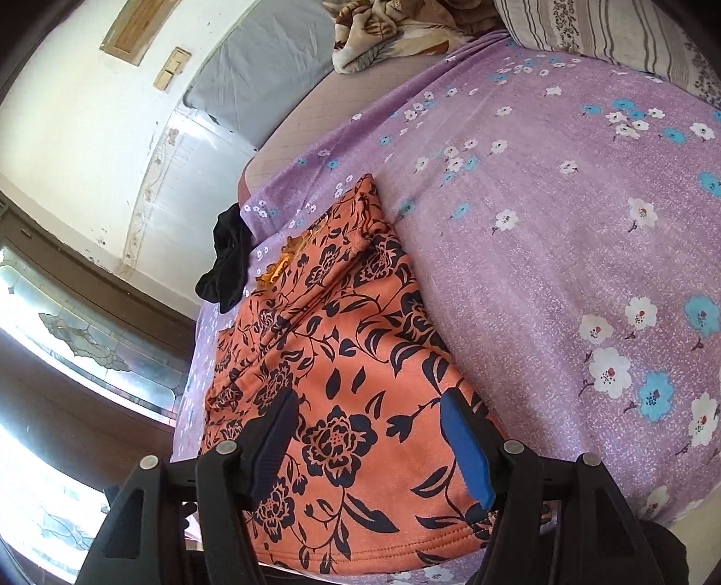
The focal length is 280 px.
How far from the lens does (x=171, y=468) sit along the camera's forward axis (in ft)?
0.196

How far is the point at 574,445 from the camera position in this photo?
9.1 cm

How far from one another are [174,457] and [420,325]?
84.5 cm

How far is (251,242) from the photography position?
795 millimetres

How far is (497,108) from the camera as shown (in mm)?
290

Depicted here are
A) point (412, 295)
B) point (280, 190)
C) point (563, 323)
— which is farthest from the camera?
point (280, 190)

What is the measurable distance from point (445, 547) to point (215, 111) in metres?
1.023

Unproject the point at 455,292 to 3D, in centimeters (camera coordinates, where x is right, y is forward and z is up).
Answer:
(7.1, 20.6, 0.1)

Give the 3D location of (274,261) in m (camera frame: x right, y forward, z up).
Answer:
(-0.196, 0.627, 0.072)

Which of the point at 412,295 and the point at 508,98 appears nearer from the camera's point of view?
the point at 412,295

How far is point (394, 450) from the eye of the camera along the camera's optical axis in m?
0.162

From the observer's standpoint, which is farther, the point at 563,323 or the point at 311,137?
the point at 311,137

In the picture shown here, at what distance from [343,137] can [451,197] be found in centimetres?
40.2

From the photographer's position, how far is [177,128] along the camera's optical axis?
0.750 metres

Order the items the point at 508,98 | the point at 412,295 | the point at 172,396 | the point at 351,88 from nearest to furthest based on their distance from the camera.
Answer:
the point at 412,295 < the point at 508,98 < the point at 351,88 < the point at 172,396

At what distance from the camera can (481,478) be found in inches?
2.41

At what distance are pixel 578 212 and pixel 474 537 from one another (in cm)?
21.2

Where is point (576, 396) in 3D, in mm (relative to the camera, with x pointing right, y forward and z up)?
(107, 103, -49)

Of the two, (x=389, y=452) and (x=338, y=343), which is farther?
(x=338, y=343)

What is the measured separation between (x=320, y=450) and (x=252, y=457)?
16.0 centimetres

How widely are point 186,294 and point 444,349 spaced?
1.548 metres

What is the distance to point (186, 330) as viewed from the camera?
4.251ft

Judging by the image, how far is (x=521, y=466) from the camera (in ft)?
0.190
